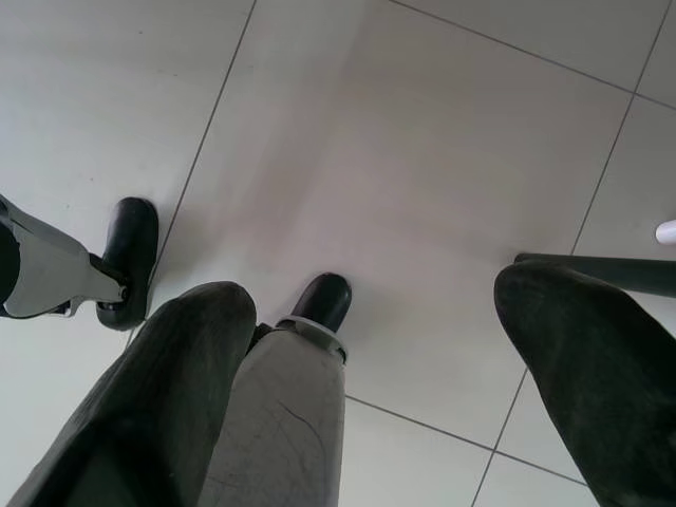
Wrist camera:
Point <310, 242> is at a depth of 24.7 in.
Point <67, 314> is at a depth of 17.6 in.
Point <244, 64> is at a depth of 25.1 in.
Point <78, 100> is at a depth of 25.0 in.
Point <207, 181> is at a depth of 24.8 in.
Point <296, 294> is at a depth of 24.7 in.
